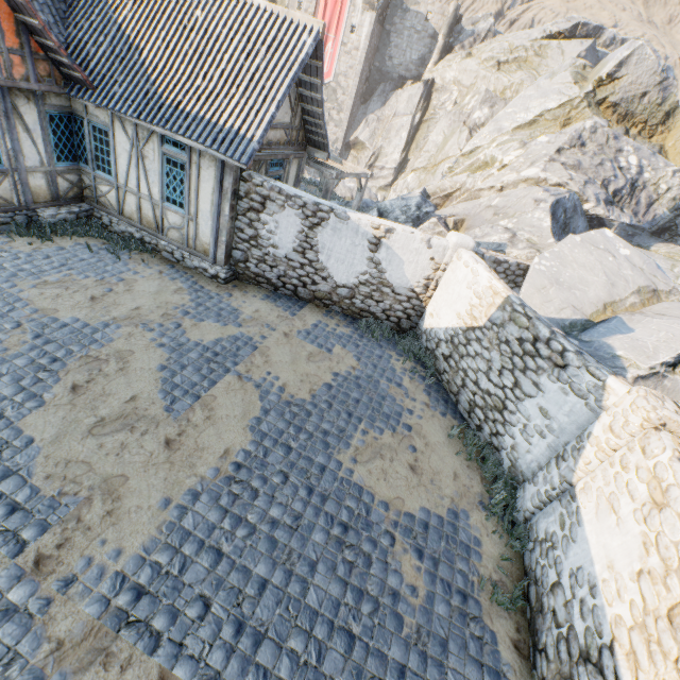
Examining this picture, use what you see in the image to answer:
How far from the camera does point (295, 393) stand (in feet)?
24.1

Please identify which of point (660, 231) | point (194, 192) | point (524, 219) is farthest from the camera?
point (660, 231)

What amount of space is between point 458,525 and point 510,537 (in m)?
1.02

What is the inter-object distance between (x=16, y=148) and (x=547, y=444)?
13.8 metres

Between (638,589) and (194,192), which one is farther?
(194,192)

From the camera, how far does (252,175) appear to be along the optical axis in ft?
28.5

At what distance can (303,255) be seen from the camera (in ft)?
31.8

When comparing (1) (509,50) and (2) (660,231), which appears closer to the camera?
(2) (660,231)

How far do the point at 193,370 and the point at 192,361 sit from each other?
0.85 ft

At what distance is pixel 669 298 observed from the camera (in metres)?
8.91

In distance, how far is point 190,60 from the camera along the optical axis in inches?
324

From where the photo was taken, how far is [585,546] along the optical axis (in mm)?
4730

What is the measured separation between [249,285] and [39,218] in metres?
5.88

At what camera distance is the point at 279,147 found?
1011cm

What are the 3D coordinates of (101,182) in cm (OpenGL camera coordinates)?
(-697, 461, -994)

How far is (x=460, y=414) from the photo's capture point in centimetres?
841

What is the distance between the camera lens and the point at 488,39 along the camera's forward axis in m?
32.5

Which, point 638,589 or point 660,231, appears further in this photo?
point 660,231

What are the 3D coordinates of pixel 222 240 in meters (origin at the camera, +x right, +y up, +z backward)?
(-3.28, 2.77, -9.48)

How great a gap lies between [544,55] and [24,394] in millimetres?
40451

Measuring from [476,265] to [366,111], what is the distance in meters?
36.7

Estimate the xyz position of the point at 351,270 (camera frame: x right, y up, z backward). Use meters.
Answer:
(0.32, 2.01, -9.80)

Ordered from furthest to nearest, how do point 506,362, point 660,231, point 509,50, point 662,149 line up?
point 509,50, point 662,149, point 660,231, point 506,362
